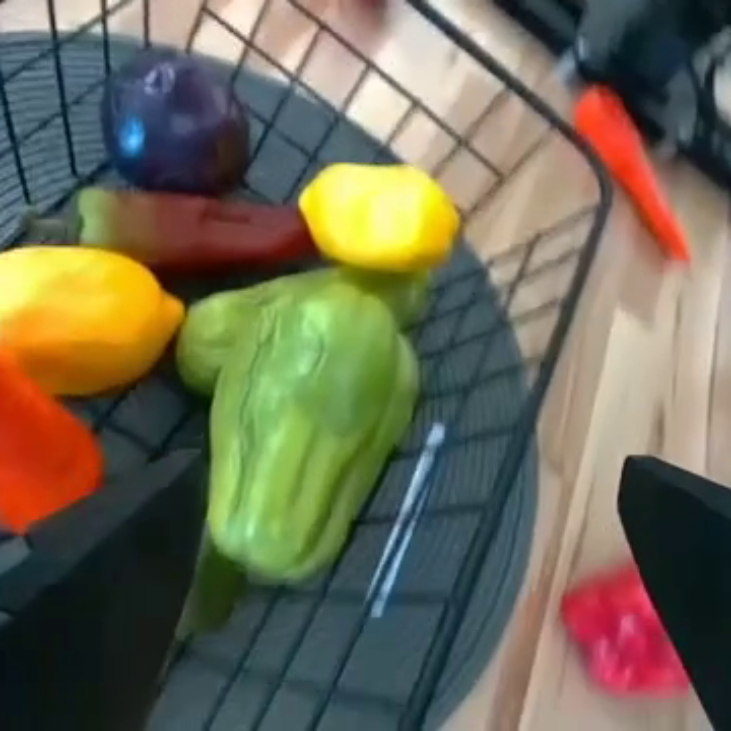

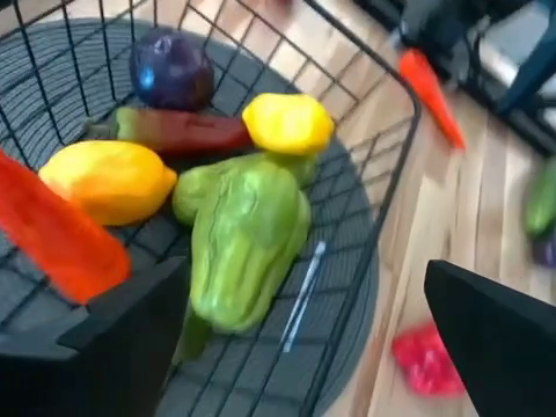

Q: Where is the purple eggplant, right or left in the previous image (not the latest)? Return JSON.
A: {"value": "left"}
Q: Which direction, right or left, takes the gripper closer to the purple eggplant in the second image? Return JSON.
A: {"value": "left"}
